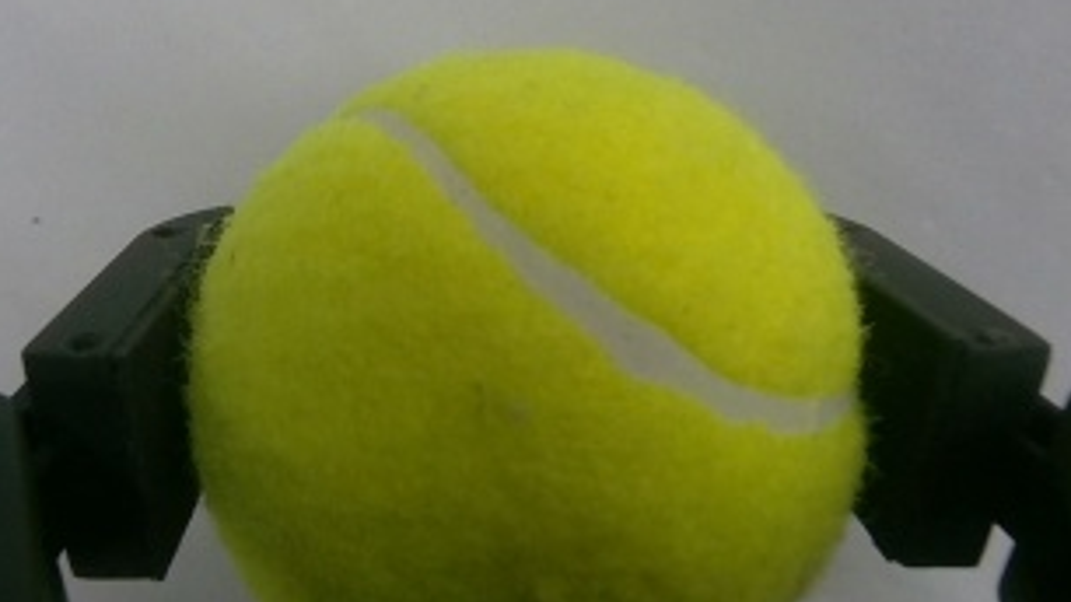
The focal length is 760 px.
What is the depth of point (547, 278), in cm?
6.2
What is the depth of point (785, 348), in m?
0.066
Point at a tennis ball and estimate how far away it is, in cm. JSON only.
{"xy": [530, 330], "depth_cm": 6.2}
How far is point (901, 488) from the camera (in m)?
0.077
